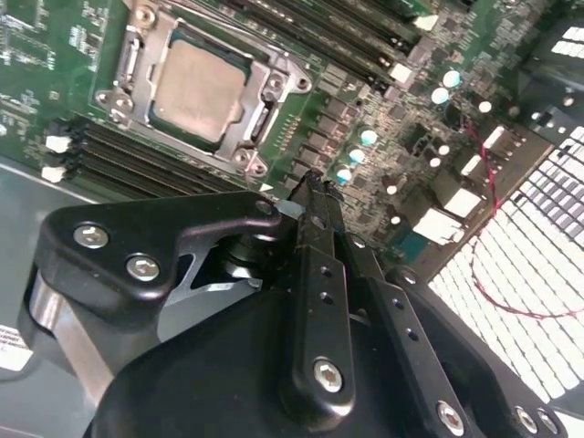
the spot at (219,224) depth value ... 94mm.
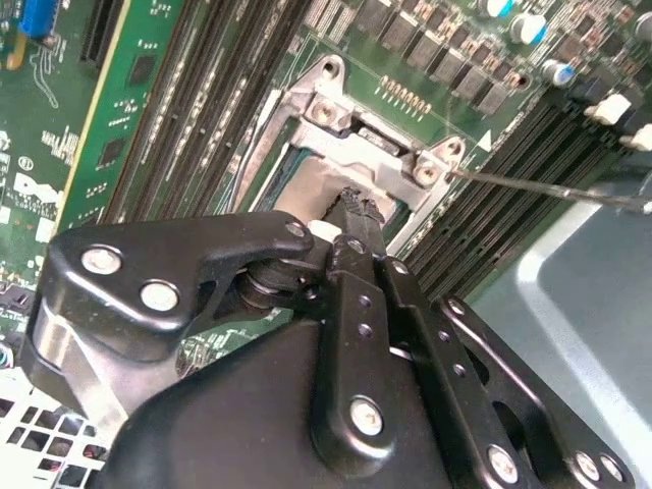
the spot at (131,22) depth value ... 102mm.
